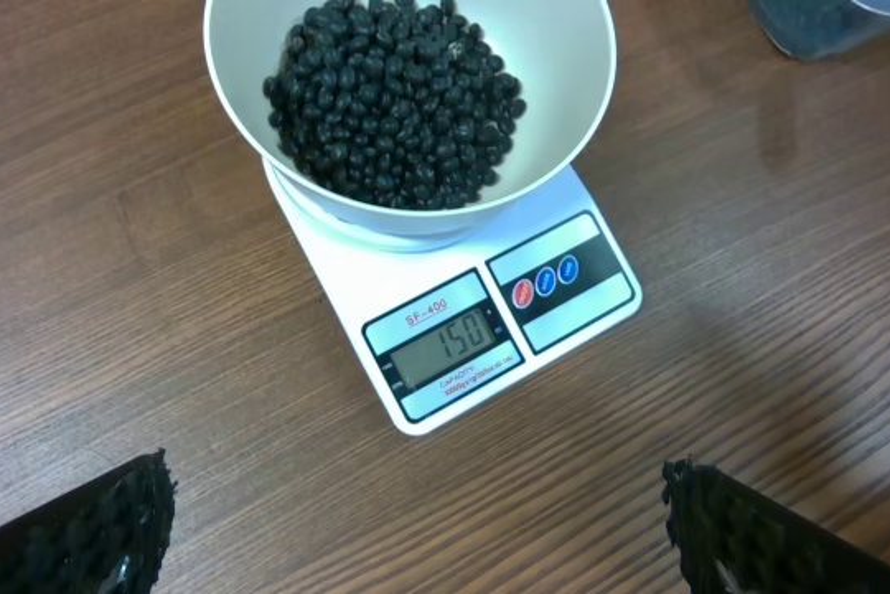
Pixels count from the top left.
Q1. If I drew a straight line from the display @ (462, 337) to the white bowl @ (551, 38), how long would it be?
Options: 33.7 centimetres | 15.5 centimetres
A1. 15.5 centimetres

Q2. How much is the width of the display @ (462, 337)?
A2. 2.0 centimetres

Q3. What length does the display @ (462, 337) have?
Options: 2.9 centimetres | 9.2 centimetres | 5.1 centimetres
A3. 5.1 centimetres

